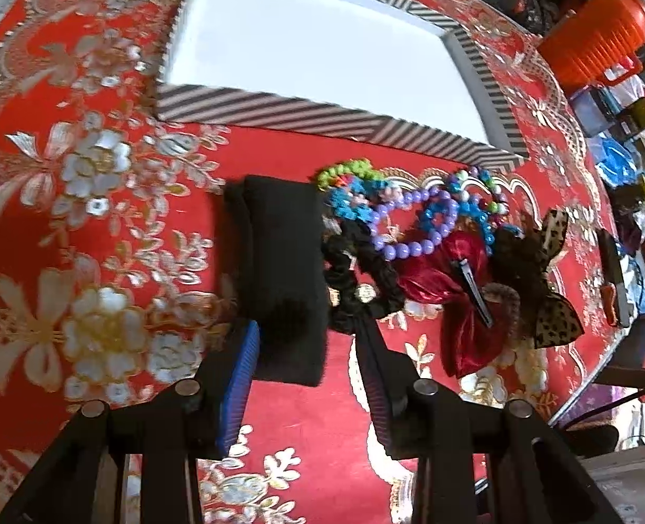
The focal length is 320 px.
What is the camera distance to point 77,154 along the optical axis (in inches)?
6.01

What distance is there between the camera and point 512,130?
282 mm

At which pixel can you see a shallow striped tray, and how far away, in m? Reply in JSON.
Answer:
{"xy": [266, 108], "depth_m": 0.182}

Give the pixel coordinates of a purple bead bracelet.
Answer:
(406, 226)

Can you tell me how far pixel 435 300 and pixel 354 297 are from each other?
67mm

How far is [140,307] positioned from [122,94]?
0.151 metres

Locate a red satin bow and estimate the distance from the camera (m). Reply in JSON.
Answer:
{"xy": [456, 305], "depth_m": 0.225}

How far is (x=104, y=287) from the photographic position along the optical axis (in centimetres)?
14.5

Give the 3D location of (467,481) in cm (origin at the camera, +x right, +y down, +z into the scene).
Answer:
(3.0, 4.5, 4.9)

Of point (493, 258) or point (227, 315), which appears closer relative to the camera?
point (227, 315)

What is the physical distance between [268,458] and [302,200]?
144mm

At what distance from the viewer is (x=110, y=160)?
0.161 m

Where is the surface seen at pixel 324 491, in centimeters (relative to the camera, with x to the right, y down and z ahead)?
(0.3, 13.7, 15.7)

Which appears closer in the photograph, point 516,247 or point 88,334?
point 88,334

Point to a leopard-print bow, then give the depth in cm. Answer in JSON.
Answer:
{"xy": [540, 280], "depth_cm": 24.8}

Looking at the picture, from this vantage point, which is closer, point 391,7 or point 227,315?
point 227,315

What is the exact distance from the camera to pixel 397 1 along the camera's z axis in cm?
29.3

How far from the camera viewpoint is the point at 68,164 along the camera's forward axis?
14.9cm

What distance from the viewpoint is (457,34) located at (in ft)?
1.068

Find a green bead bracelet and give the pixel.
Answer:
(350, 168)

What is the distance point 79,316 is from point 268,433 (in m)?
0.120

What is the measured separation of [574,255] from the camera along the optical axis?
0.329m

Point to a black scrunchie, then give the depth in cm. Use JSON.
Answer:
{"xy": [355, 289], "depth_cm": 17.7}
